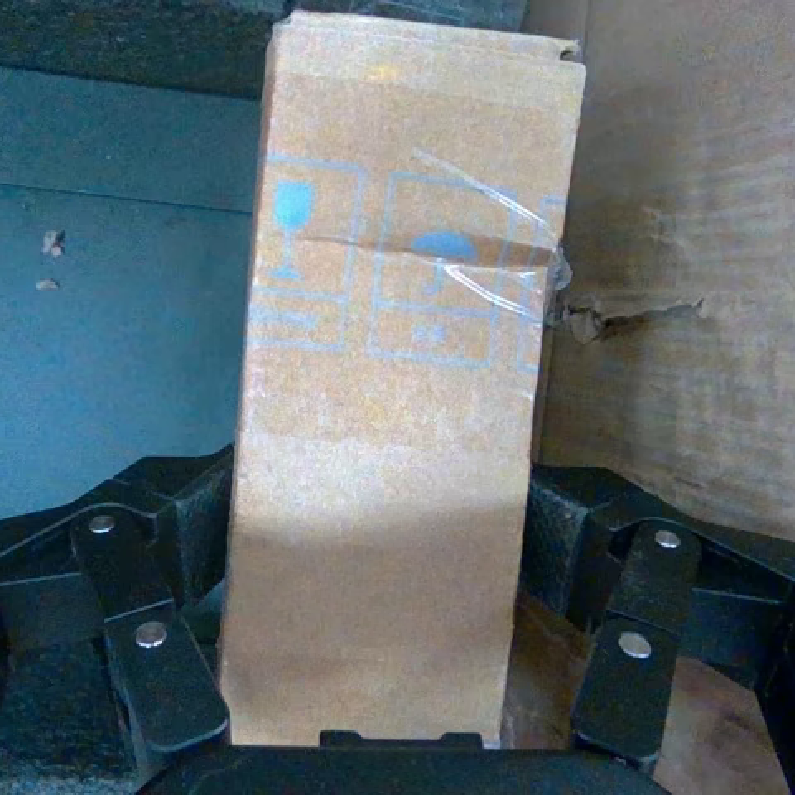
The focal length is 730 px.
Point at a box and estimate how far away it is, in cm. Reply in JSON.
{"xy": [423, 115], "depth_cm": 11.8}
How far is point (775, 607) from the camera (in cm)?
10.0
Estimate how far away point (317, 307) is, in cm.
12.0
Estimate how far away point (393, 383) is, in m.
0.12
